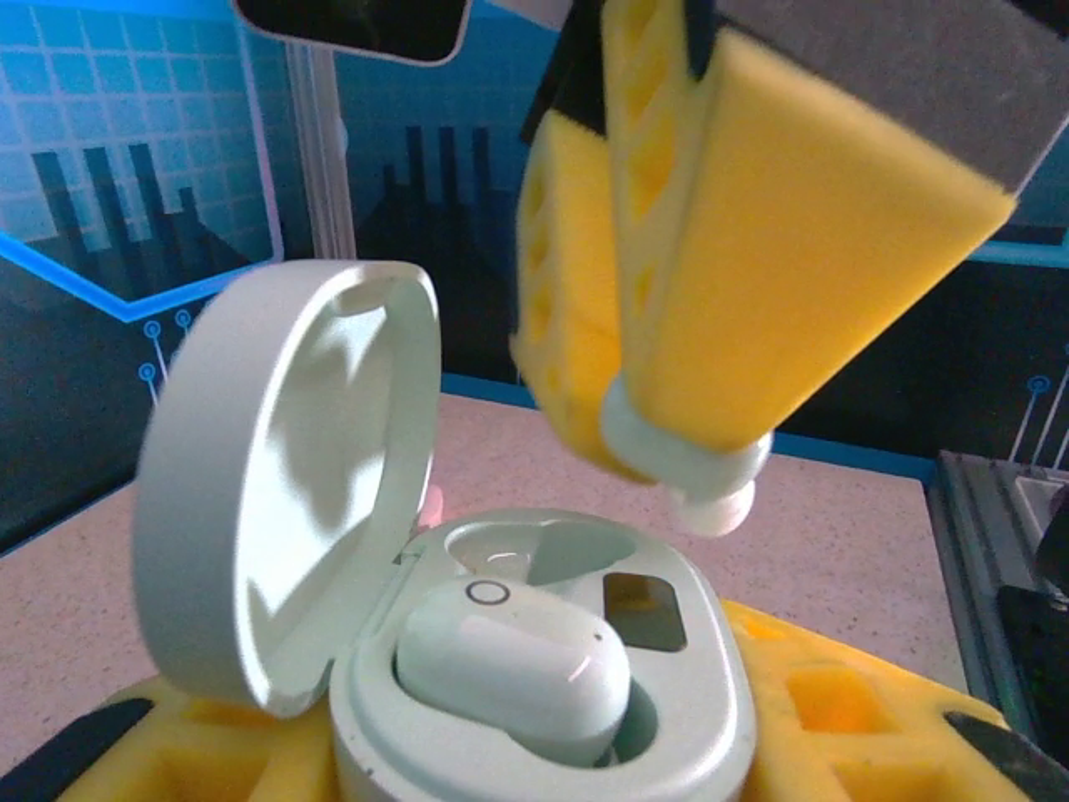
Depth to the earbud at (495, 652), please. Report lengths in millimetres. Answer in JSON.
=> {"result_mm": 55}
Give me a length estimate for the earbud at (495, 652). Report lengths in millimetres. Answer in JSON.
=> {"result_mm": 21}
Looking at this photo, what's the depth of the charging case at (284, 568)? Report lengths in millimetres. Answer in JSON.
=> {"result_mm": 68}
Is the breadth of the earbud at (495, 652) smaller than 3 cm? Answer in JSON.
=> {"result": true}
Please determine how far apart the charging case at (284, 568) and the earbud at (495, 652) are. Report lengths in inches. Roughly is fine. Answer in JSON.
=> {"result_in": 1}
